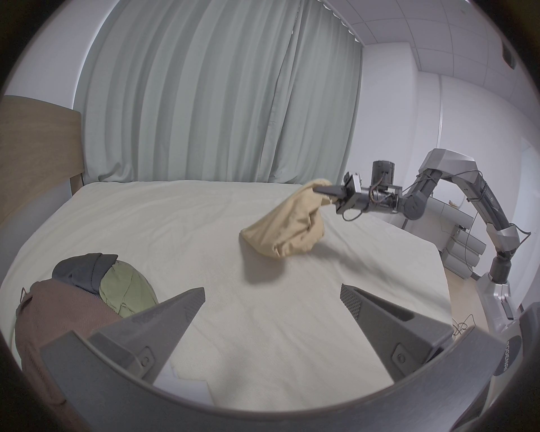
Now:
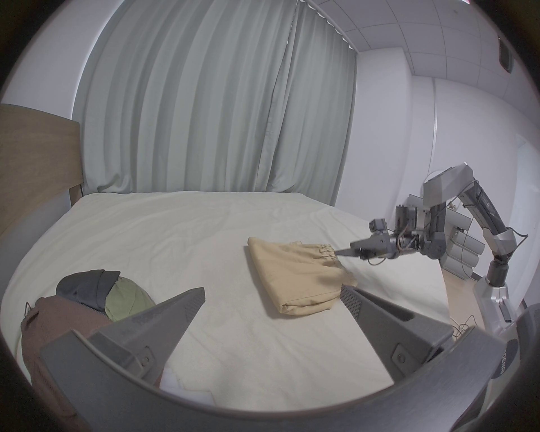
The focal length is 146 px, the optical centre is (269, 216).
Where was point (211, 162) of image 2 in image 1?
[213, 151]
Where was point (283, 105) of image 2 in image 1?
[287, 95]
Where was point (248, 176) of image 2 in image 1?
[250, 166]
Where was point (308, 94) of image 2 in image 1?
[313, 85]
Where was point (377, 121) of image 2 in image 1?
[382, 115]
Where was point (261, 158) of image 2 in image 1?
[263, 148]
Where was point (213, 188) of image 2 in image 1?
[214, 178]
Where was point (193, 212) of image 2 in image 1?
[194, 200]
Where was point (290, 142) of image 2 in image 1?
[294, 133]
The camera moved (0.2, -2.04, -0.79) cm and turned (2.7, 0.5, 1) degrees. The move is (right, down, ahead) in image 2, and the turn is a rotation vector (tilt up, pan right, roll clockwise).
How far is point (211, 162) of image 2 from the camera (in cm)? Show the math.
In image 1: (213, 151)
Lens distortion: too large to triangulate
Depth ≈ 103.3 cm
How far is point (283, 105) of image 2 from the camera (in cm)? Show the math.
In image 1: (287, 95)
Lens distortion: too large to triangulate
Depth ≈ 111.3 cm
